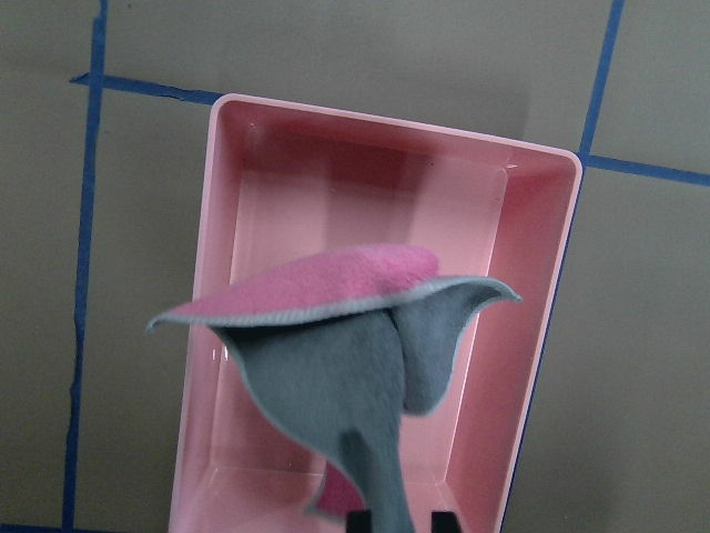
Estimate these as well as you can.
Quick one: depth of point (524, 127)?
~43.8 centimeters
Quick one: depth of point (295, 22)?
~40.4 centimeters
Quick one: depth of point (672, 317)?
~48.7 centimeters
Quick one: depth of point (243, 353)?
~23.7 centimeters
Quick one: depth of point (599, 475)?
~51.0 centimeters
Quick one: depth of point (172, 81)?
~40.2 centimeters
